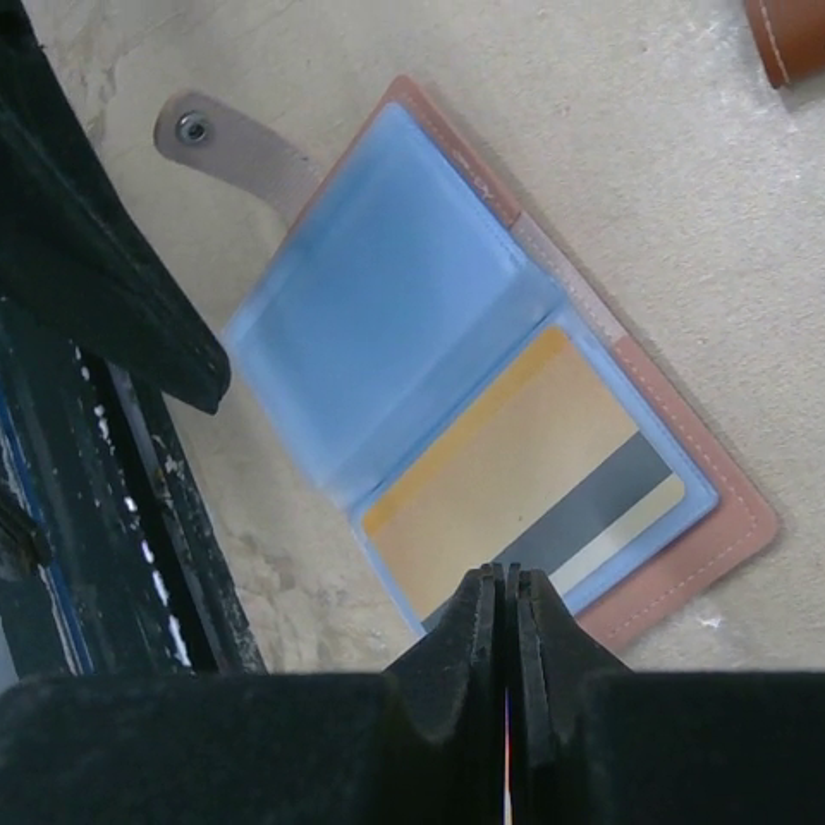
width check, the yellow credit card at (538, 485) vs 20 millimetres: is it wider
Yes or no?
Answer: Yes
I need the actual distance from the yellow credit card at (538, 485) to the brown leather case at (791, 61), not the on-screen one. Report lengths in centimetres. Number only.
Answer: 11.1
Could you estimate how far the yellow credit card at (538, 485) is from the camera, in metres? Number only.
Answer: 0.190
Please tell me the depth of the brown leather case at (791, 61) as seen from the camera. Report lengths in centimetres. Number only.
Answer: 15.2
